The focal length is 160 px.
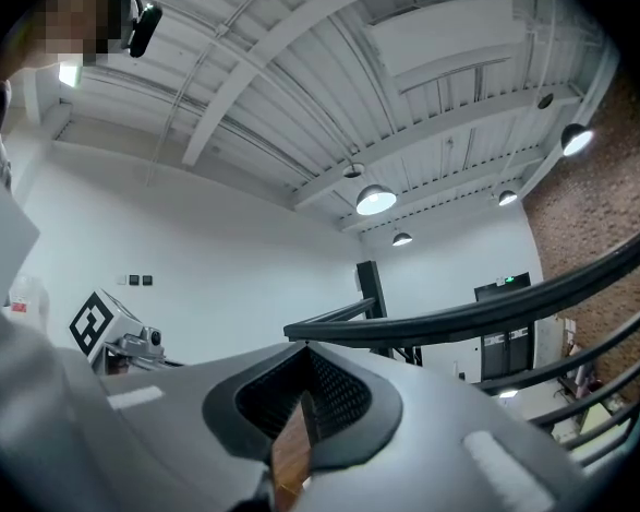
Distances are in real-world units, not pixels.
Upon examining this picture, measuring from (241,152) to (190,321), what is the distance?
84.17 inches

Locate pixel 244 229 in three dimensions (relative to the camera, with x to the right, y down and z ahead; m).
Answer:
(-0.991, -0.351, 2.038)

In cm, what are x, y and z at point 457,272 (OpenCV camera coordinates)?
(421.5, 47.7, 426.2)

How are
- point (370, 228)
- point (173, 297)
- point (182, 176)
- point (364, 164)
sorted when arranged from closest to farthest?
point (173, 297)
point (182, 176)
point (364, 164)
point (370, 228)

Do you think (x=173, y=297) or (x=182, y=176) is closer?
(x=173, y=297)

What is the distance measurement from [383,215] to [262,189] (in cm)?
313.2

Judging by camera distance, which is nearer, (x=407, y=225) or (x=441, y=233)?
(x=441, y=233)

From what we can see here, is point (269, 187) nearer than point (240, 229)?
No

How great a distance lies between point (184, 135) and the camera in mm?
1338

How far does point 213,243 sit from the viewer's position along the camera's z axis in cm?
164.6

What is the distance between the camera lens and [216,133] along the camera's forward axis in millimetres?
1495

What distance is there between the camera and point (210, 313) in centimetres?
144.1

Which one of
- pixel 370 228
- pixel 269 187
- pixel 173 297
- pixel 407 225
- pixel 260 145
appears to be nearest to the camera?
pixel 173 297

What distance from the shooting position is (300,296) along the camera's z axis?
2607mm

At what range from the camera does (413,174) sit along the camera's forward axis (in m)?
3.009

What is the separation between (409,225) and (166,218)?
19.791ft

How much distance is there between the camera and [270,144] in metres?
1.904

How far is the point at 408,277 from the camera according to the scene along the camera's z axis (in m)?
5.083

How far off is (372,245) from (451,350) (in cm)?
436.7

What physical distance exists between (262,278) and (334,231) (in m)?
2.520

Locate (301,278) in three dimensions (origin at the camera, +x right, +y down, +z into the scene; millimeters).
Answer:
(-312, 386, 2739)

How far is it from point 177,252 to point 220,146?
143.8 centimetres

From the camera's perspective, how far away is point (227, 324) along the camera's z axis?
1551 mm
